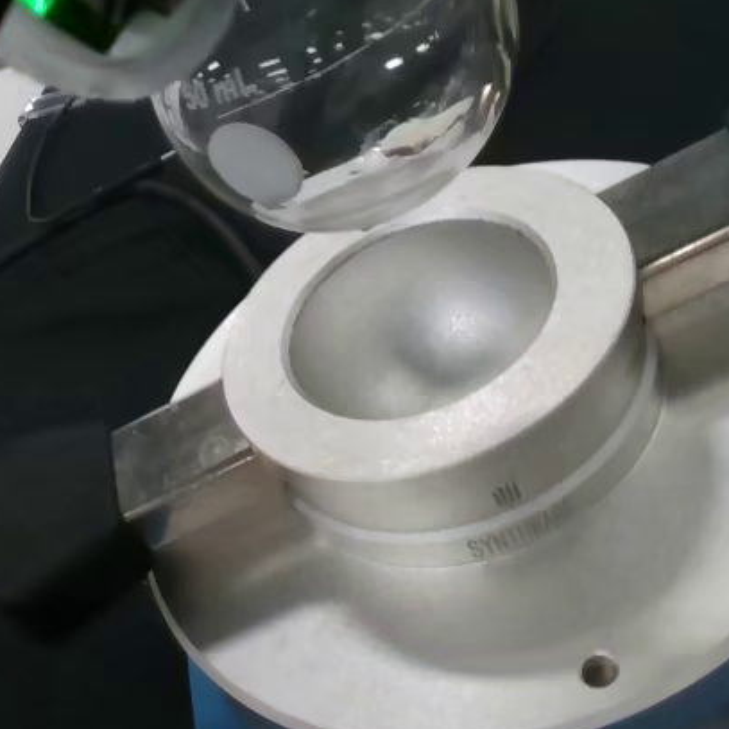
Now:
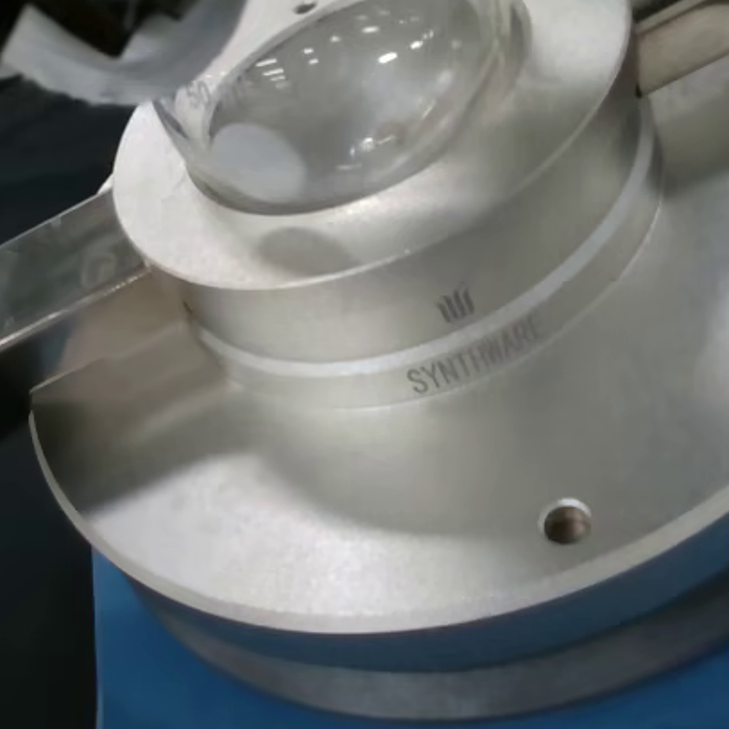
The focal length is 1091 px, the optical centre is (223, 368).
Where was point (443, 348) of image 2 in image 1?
[496, 524]
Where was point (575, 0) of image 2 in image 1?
[591, 253]
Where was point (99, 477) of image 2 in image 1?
[211, 617]
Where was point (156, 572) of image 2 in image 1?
[267, 702]
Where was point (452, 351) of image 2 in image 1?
[503, 527]
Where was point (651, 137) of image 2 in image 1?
[655, 353]
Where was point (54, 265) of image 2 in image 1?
[175, 445]
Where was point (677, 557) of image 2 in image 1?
[686, 698]
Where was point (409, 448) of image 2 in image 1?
[471, 603]
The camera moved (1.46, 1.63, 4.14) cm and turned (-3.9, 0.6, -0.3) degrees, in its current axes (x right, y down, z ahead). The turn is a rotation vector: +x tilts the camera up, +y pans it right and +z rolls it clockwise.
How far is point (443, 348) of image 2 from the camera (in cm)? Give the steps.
Match in image 1: (496, 524)
Lens distortion: small
Corrected for the turn = (496, 524) rotated by (3.9, -0.6, 0.3) degrees = (481, 450)
Shift in y = 450 − 348 = 102 px
Pixels from centre = 450 − 368 = 82 px
Depth = (focal length × move down − pixels from centre × move ahead) ÷ shift = (1091 × 1.63 − 82 × 4.14) ÷ 102 = (1778.33 − 339.48) ÷ 102 = 1438.85 ÷ 102 = 14.1 cm
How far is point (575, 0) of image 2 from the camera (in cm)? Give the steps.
Match in image 1: (591, 253)
Lens distortion: small
Corrected for the turn = (591, 253) rotated by (3.9, -0.6, 0.3) degrees = (583, 180)
Shift in y = 180 − 0 = 180 px
Pixels from centre = 180 − 368 = -188 px
Depth = (focal length × move down − pixels from centre × move ahead) ÷ shift = (1091 × 1.63 − (-188) × 4.14) ÷ 180 = (1778.33 − (-778.32)) ÷ 180 = 2556.65 ÷ 180 = 14.2 cm
